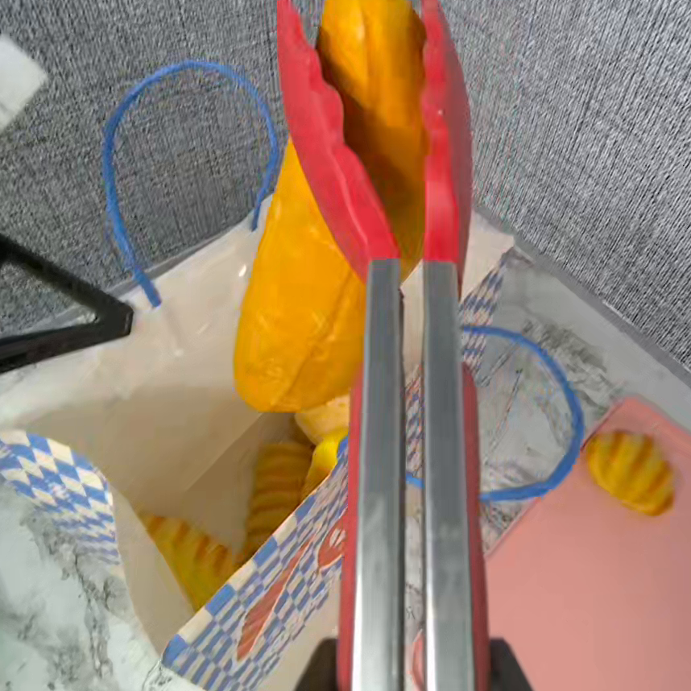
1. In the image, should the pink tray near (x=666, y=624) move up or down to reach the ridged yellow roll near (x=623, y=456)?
up
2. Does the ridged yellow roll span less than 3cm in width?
no
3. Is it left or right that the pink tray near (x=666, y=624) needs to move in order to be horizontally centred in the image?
left
